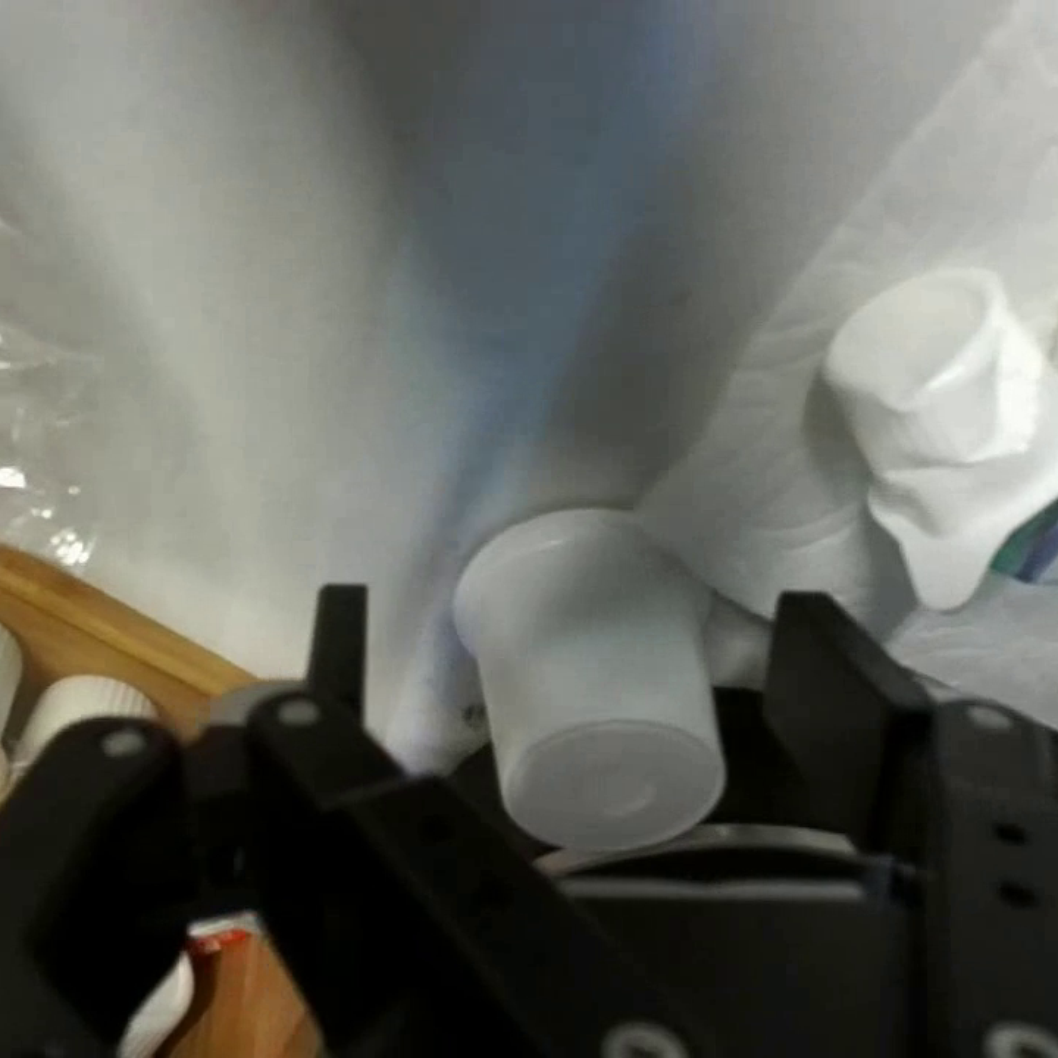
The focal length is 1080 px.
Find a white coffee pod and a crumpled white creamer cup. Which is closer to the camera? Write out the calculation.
White coffee pod: at (606, 678), depth ≈ 17.3 cm
Crumpled white creamer cup: at (944, 397), depth ≈ 15.0 cm
Depths: 15.0 < 17.3
Answer: crumpled white creamer cup
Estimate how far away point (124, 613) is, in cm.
21.9
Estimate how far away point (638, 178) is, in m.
0.158
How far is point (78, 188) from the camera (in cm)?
16.1
